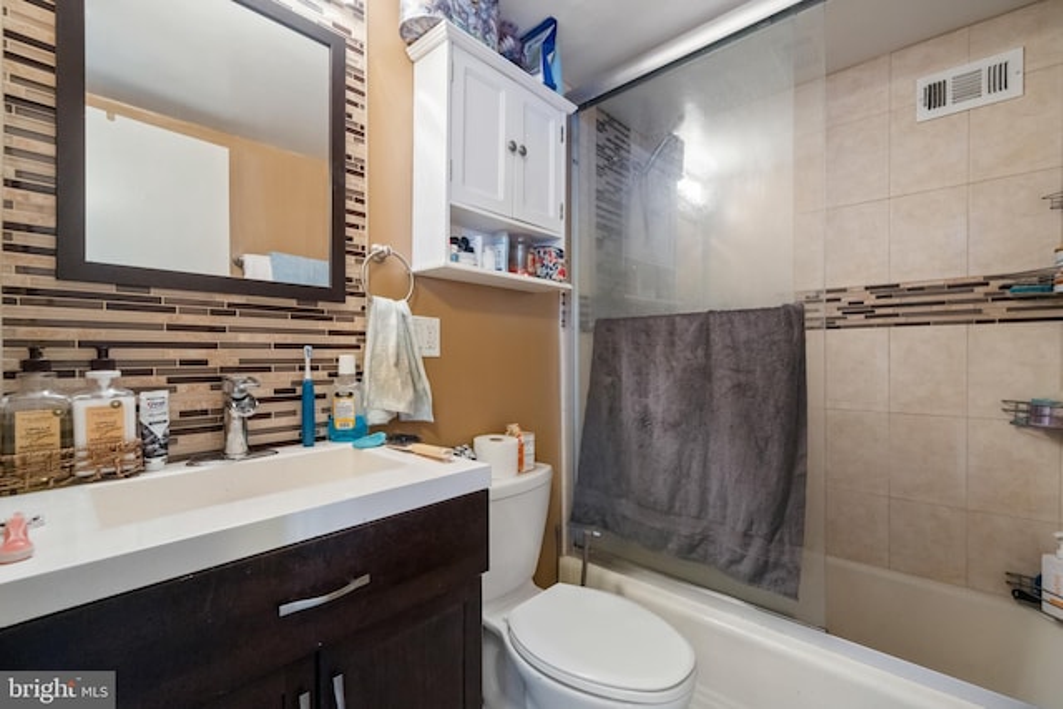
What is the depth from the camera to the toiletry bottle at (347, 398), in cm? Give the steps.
Opposite edges: (348, 354), (347, 442)
True span parallel to the image plane ≈ 21.6 cm
Span in the image = sqrt((348 - 347)^2 + (442 - 354)^2) = 88 px
Focal length ≈ 450 px
Depth = focal length * true span / span in the image = 450 * 21.6 / 88 = 110.5 cm
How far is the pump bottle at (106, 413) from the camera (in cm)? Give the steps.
Opposite edges: (102, 360), (109, 477)
True span parallel to the image plane ≈ 20.4 cm
Span in the image = sqrt((109 - 102)^2 + (477 - 360)^2) = 117 px
Depth = focal length * true span / span in the image = 450 * 20.4 / 117 = 78.5 cm
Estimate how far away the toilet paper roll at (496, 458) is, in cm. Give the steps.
Opposite edges: (495, 434), (495, 479)
True span parallel to the image plane ≈ 14.3 cm
Span in the image = 479 - 434 = 45 px
Depth = focal length * true span / span in the image = 450 * 14.3 / 45 = 143.0 cm
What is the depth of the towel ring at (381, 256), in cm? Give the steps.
Opposite edges: (371, 245), (371, 297)
True span parallel to the image plane ≈ 14.3 cm
Span in the image = 297 - 245 = 52 px
Depth = focal length * true span / span in the image = 450 * 14.3 / 52 = 123.8 cm
